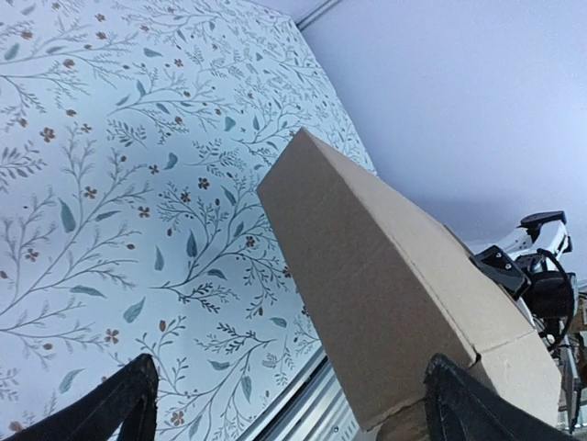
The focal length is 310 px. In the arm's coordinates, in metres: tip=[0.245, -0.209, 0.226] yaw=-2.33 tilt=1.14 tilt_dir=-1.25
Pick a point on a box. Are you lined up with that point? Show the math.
Box: pixel (394, 291)
Spot straight below the gripper: (111, 357)
Offset right in the picture: about 0.045 m
Offset up in the picture: about 0.033 m
Picture right, in the arm's axes = (cos(yaw), sin(yaw)) = (cos(-2.33), sin(-2.33)) = (-0.688, -0.725)
Picture up, in the arm's axes = (-sin(yaw), cos(yaw)) = (0.725, -0.688)
Move = offset right * picture right + offset up * picture up = 0.045 * (-0.688, -0.725) + 0.033 * (0.725, -0.688) = (-0.007, -0.055) m
Goal = tip + move = (0.245, -0.209) + (-0.007, -0.055) = (0.238, -0.264) m
Length of the move = sqrt((-0.007)^2 + (-0.055)^2) = 0.055 m
Lined up (within 0.02 m)? 0.055 >= 0.02, so no
